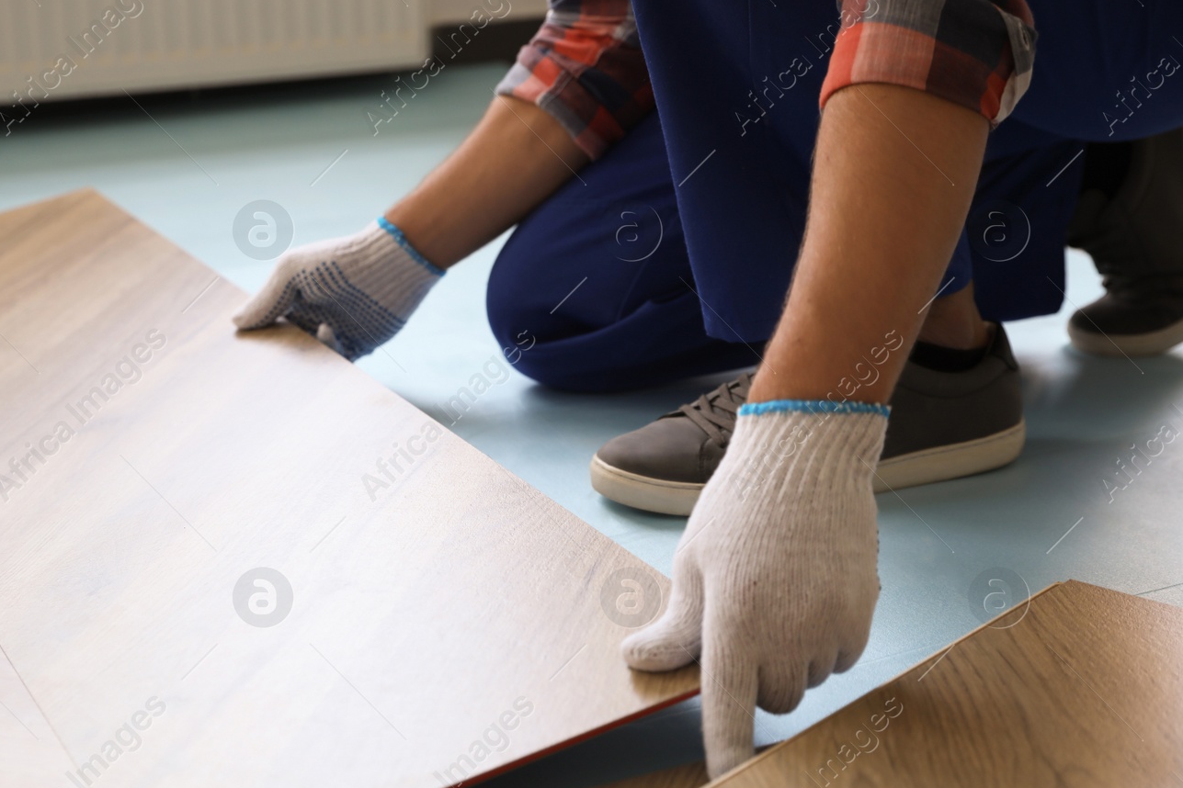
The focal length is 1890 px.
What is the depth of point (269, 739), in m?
0.91
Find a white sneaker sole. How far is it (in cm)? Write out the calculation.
Location: (881, 482)
Edges: (597, 490), (1023, 446)
Size in pixels = sqrt((1023 - 597)^2 + (490 - 446)^2) = 428 px
Actual size ≈ 28.8 cm
Depth = focal length * actual size / size in pixels = 1890 * 28.8 / 428 = 127.2 cm
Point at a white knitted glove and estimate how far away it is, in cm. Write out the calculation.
Location: (775, 568)
Edges: (710, 777), (834, 404)
Size in pixels = sqrt((834 - 710)^2 + (777 - 404)^2) = 393 px
Actual size ≈ 18.7 cm
Depth = focal length * actual size / size in pixels = 1890 * 18.7 / 393 = 89.9 cm
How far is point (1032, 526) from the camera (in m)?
1.21
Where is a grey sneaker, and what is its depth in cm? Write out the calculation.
Location: (908, 451)
Edges: (591, 468), (1020, 407)
Size in pixels = sqrt((1020 - 591)^2 + (468 - 407)^2) = 433 px
Actual size ≈ 29.1 cm
Depth = focal length * actual size / size in pixels = 1890 * 29.1 / 433 = 127.0 cm
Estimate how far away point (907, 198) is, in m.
0.89
